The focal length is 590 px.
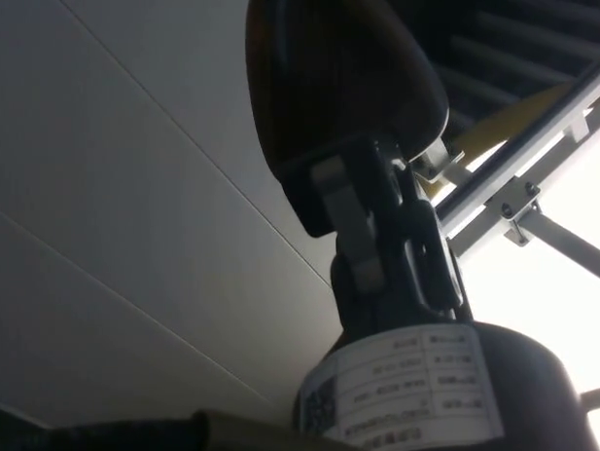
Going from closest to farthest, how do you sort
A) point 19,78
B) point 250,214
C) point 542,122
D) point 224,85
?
1. point 19,78
2. point 224,85
3. point 250,214
4. point 542,122

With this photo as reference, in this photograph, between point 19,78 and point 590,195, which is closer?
point 19,78

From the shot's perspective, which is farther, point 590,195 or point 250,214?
point 590,195

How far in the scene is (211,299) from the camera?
155.5cm

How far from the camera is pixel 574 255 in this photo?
1.651m

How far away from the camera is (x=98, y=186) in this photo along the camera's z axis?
4.274 ft

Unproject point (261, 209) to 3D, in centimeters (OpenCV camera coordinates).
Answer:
(-9.8, -3.9, 149.2)

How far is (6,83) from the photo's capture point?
1146mm

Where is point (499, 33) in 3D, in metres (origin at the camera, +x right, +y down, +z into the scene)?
(0.773, -0.742, 2.318)

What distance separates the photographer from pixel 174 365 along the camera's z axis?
161.1 cm

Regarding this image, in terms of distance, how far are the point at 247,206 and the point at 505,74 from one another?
131.5cm

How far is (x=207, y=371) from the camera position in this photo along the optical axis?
5.483 ft

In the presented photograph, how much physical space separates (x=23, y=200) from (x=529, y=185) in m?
1.388

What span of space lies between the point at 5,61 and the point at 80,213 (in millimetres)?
343

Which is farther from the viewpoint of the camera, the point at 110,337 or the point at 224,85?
the point at 110,337

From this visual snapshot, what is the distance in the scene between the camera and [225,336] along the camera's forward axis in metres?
1.635

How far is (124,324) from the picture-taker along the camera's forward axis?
1.489 meters

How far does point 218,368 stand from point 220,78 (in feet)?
2.706

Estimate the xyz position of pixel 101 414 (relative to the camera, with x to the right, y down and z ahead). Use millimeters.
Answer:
(-530, 505, 1591)

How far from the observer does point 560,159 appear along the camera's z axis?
5.903 ft

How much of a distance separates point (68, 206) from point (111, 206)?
8.8 cm

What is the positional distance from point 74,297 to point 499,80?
1739 millimetres

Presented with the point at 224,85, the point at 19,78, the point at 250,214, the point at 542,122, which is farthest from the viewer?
the point at 542,122
